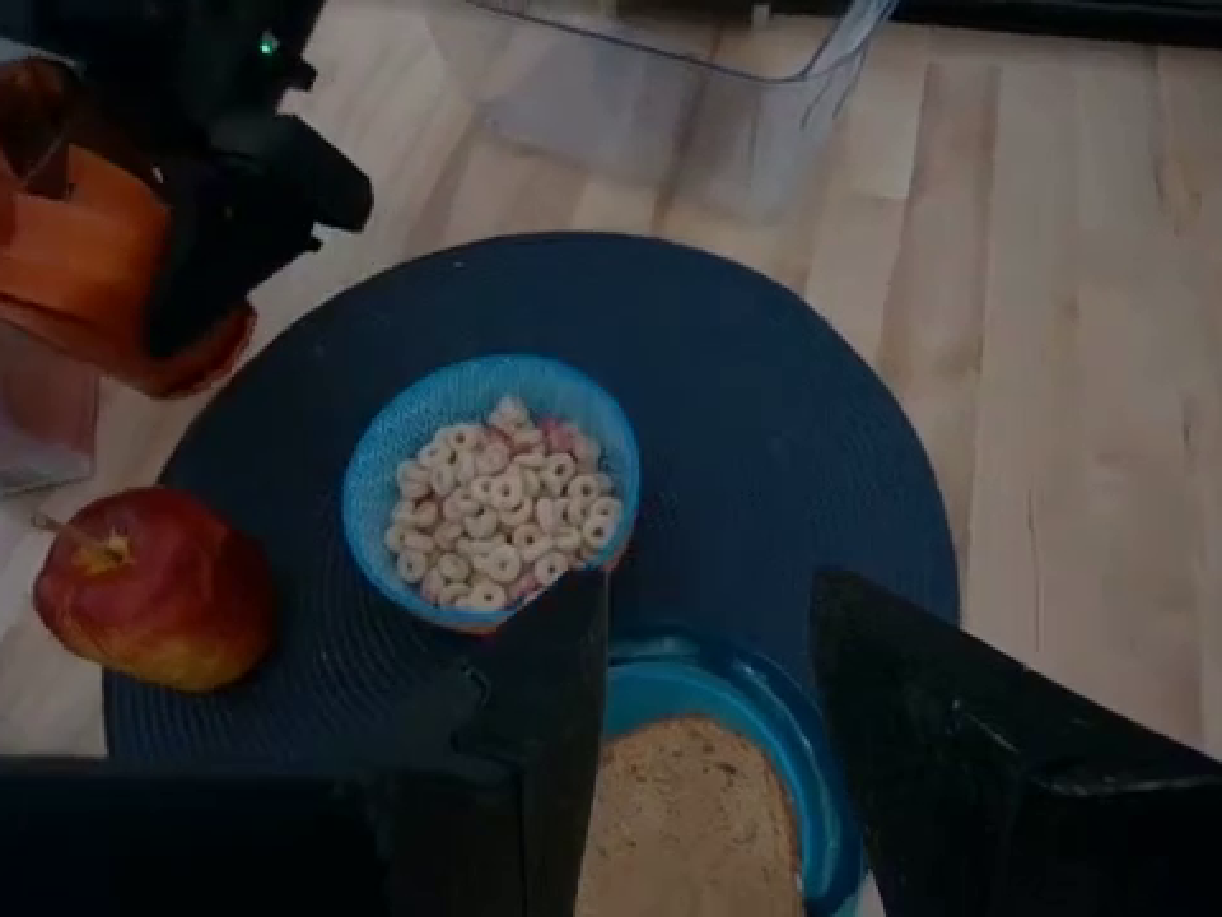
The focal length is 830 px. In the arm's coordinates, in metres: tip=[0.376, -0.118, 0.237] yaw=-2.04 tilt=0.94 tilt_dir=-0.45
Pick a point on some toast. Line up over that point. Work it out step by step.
Toast: at (691, 821)
Where the gripper would land: (691, 870)
Offset right in the picture ≈ 0.000 m
Offset up in the picture ≈ 0.017 m
Picture right, in the arm's axes = (cos(yaw), sin(yaw)) = (cos(-2.04), sin(-2.04)) = (-0.452, -0.892)
Picture up, in the arm's axes = (-sin(yaw), cos(yaw)) = (0.892, -0.452)
Move = offset right × picture right + offset up × picture up = 0.000 × (-0.452, -0.892) + 0.017 × (0.892, -0.452) = (0.015, -0.008) m
Goal = tip + move = (0.376, -0.118) + (0.015, -0.008) = (0.391, -0.126) m
Distance to move = √(0.015² + (-0.008)²) = 0.017 m
Lined up to begin with (within 0.02 m)? 0.017 < 0.02, so yes
